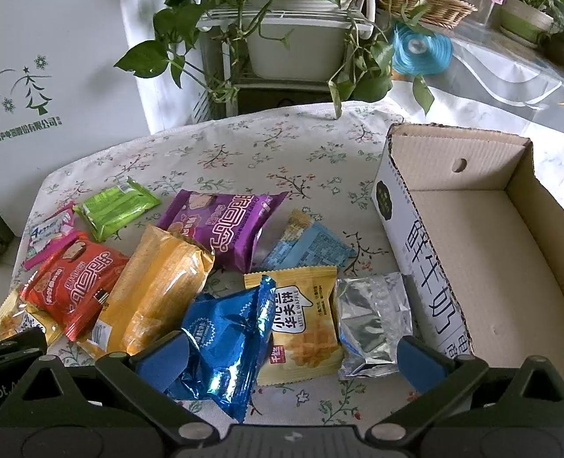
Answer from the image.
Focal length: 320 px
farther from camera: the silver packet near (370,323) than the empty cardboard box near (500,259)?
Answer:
Nope.
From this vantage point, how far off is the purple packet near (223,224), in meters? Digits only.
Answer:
0.259
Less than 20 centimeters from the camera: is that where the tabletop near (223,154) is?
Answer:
Nope.
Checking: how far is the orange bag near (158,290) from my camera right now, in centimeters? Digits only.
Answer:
21.0
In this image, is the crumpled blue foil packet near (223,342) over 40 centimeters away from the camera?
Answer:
Nope.
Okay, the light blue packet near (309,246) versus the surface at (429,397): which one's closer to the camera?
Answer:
surface at (429,397)
